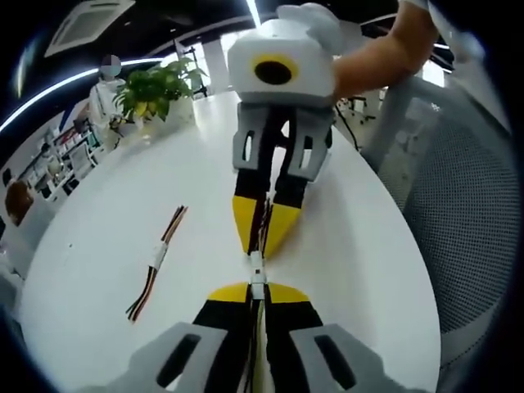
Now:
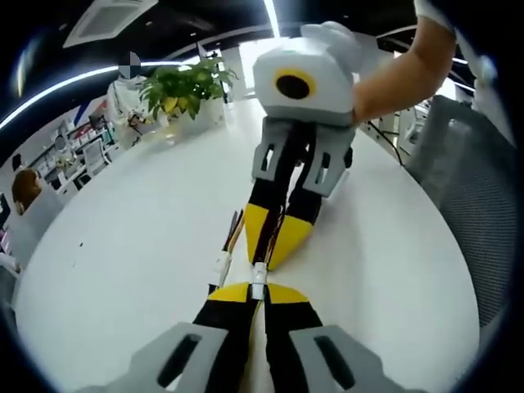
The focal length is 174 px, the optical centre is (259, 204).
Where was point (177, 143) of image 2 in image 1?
[153, 143]
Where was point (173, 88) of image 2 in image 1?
[142, 94]
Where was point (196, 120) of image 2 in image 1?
[167, 121]
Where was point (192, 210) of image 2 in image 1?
[149, 208]
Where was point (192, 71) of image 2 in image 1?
[161, 74]
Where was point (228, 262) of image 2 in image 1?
[164, 249]
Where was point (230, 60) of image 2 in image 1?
[211, 53]
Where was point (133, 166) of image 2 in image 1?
[112, 170]
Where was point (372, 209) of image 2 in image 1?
hidden
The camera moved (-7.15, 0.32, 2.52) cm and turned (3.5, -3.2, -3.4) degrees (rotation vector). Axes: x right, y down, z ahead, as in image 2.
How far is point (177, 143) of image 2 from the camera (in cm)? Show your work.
Match in image 1: (153, 143)
Lens distortion: too large to triangulate
Estimated depth ≈ 53.6 cm
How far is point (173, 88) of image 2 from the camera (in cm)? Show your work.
Match in image 1: (142, 94)
Lens distortion: too large to triangulate
Estimated depth ≈ 43.2 cm
